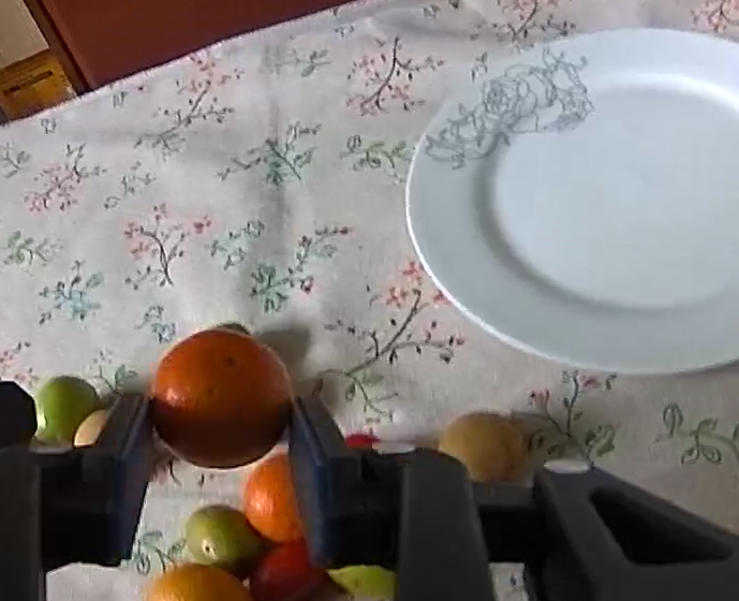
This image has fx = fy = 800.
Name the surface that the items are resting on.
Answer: A floral-patterned tablecloth
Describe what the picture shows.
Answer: A dark gripper holds a round orange fruit above a floral cloth, with more fruit-like items below it and a white plate to the right.
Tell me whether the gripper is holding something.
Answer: Yes, the gripper is holding a round orange fruit.
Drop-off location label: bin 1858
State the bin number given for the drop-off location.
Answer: The drop-off location is bin 1858.
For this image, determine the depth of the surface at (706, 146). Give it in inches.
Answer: ~13.4 inches
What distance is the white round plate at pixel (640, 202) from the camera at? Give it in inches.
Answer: ~13.0 inches
